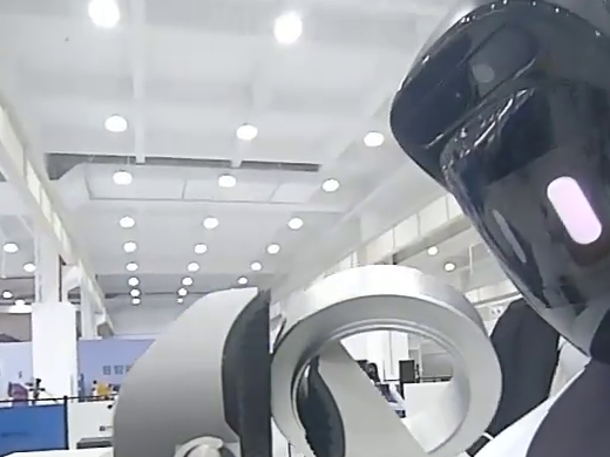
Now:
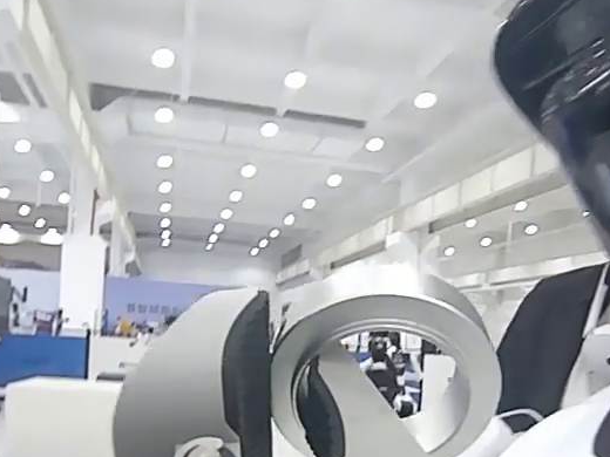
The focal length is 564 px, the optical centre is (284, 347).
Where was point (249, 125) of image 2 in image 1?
[206, 179]
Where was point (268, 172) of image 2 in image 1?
[230, 223]
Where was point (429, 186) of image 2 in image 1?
[388, 220]
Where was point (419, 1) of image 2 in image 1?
[355, 48]
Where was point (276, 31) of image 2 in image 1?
[222, 87]
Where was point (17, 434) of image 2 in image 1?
out of view
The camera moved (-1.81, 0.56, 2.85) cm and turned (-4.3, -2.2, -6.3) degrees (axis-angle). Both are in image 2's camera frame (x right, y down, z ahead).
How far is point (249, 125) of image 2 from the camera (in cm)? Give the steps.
Same point in image 1: (206, 179)
Lens distortion: small
Corrected for the turn = (206, 179) rotated by (4.3, 2.2, 6.3) degrees = (248, 126)
Parallax in x = 248 - 249 = -1 px, too small to triangulate
Depth: about 787.4 cm
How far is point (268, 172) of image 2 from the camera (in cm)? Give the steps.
Same point in image 1: (230, 223)
Lens distortion: small
Corrected for the turn = (230, 223) rotated by (4.3, 2.2, 6.3) degrees = (267, 174)
Parallax in y = 174 - 172 = 2 px, too small to triangulate
Depth: about 820.8 cm
